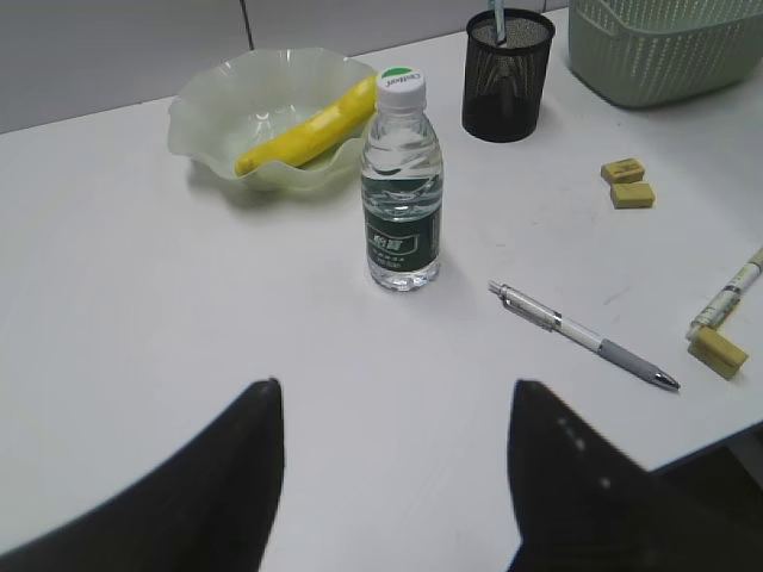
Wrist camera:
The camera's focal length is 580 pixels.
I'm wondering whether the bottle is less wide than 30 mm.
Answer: No
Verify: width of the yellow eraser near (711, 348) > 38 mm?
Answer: No
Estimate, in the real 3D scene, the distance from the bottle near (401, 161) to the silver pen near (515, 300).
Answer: Approximately 145 mm
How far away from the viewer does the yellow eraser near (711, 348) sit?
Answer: Approximately 394 mm
